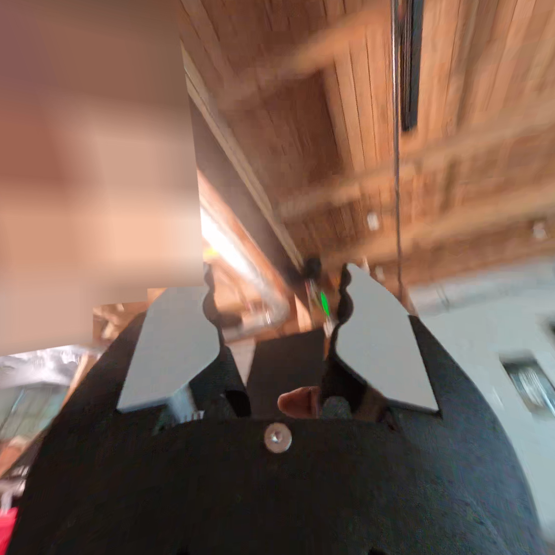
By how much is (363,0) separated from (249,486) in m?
2.62

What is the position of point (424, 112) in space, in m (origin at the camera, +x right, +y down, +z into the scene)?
(1.407, -1.573, 2.225)

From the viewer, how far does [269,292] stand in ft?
10.64

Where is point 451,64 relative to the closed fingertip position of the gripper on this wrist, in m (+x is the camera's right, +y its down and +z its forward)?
(1.448, -1.770, 1.797)

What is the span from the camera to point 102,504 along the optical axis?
4.1 centimetres

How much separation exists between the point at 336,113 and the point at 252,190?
3.484ft

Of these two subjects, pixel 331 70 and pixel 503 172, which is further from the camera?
pixel 503 172

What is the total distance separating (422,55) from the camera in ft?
6.17

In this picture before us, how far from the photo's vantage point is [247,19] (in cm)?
166.0

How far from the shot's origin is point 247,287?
4.15 m

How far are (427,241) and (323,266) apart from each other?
58.49 inches

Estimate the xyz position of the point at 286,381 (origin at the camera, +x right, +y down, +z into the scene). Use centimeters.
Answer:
(2.7, 33.5, 74.7)

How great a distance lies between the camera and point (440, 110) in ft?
7.28

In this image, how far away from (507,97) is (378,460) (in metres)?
3.45

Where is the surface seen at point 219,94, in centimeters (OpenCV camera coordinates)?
(-49.8, -157.6, 200.1)

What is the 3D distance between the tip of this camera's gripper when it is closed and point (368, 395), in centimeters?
9.4

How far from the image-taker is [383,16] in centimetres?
152.2

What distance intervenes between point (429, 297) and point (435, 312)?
28.1 centimetres

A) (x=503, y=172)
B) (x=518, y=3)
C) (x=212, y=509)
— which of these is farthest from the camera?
(x=503, y=172)

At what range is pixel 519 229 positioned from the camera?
11.666 feet

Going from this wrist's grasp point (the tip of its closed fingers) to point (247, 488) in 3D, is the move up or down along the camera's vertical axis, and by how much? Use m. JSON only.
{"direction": "down", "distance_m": 0.047}

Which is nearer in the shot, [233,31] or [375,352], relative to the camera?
[375,352]

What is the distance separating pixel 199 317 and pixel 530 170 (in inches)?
168.11

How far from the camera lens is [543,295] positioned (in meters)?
3.92

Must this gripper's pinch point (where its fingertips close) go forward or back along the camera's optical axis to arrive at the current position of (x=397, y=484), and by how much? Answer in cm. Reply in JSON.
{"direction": "back", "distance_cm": 10.1}

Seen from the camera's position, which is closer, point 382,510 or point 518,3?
point 382,510

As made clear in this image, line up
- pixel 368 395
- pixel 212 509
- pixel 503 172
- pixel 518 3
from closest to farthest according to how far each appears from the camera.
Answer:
pixel 212 509, pixel 368 395, pixel 518 3, pixel 503 172
